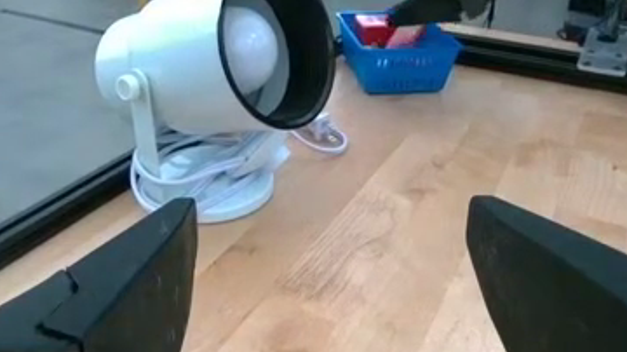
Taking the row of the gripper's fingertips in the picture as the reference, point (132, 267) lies below it.
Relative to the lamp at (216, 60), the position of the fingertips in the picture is lower.
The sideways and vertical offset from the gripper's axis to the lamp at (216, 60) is 4.6 cm left and 2.4 cm down.
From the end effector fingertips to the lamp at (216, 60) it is 22.3 cm.
